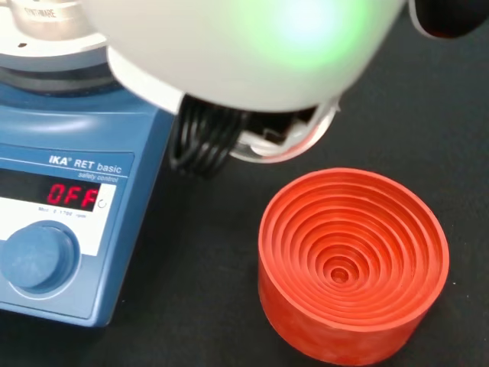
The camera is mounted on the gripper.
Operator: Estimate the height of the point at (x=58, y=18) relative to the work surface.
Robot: It's 9.5cm up.
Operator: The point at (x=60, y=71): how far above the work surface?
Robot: It's 7.9cm up.
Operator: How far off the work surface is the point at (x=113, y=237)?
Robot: It's 4.2cm up.
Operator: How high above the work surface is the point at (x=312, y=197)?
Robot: Its height is 3.9cm.
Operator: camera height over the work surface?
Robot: It's 25.3cm up.
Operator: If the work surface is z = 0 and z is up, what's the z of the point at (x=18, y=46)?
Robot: It's 9.3cm up.
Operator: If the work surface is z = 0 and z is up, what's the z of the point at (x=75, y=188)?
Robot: It's 4.9cm up.
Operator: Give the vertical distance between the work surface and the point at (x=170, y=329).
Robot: It's 0.0cm up.
